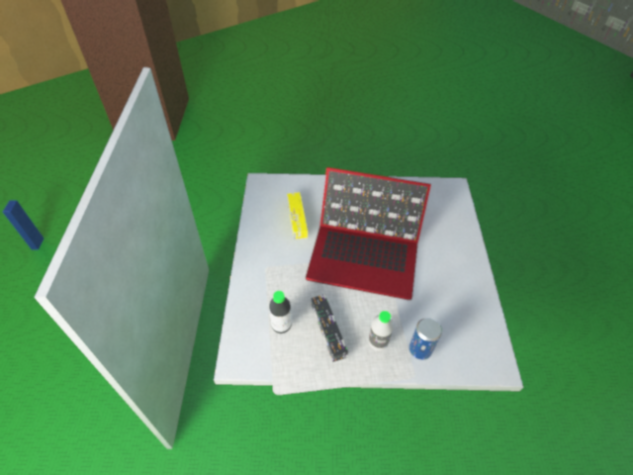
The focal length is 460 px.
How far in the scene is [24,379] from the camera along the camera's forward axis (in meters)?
1.857

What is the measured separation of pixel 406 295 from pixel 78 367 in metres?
1.407

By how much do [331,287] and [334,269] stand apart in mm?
60

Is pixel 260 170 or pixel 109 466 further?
pixel 260 170

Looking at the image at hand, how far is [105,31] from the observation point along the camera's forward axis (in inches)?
89.93

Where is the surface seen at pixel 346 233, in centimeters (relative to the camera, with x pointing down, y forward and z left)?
(-1.5, 151.1, -10.0)

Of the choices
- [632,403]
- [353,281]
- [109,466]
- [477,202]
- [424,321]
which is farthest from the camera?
[477,202]

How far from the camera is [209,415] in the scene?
1.778 meters

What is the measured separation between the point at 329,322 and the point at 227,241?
1177 millimetres

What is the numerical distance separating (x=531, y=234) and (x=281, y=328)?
1677mm

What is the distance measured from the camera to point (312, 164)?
2697 millimetres

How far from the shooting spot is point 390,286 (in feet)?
4.529

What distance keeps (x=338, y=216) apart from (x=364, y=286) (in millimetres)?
260

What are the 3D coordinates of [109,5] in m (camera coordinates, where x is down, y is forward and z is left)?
(-1.109, 2.186, 0.991)

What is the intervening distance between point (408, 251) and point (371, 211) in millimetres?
177

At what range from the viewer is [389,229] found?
4.878 ft

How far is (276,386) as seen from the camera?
47.00 inches

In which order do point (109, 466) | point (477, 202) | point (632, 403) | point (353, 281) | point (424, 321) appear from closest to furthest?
point (424, 321) < point (353, 281) < point (109, 466) < point (632, 403) < point (477, 202)

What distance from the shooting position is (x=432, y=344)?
46.15 inches

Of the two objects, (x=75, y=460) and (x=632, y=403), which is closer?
(x=75, y=460)

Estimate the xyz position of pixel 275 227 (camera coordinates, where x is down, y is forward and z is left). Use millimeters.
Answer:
(-35, 1539, 138)

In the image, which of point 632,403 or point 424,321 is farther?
point 632,403

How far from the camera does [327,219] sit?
1.514m
